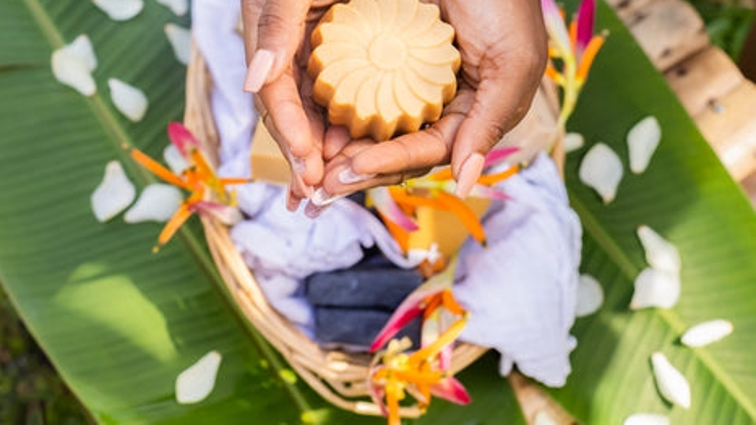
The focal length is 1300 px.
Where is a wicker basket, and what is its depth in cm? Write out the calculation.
Pixel: (257, 307)
Opposite edges: (192, 51), (367, 414)
Span in the image = √((367 - 192)² + (414 - 51)²) = 403 px
Physical span ≈ 22.4 cm
Distance from the camera = focal length × physical span / span in the image = 1300 × 22.4 / 403 = 72.3 cm
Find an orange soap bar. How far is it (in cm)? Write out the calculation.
Pixel: (383, 64)
Opposite edges: (320, 104), (445, 23)
Span in the image = √((445 - 320)² + (104 - 23)²) = 149 px
Physical span ≈ 7.5 cm
Distance from the camera = focal length × physical span / span in the image = 1300 × 7.5 / 149 = 65.4 cm
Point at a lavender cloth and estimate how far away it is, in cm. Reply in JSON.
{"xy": [343, 231], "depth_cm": 74.1}
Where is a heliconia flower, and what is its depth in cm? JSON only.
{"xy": [570, 49], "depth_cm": 76.8}
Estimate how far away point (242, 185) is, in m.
0.76
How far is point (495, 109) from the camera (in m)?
0.64
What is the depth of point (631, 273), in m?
0.78
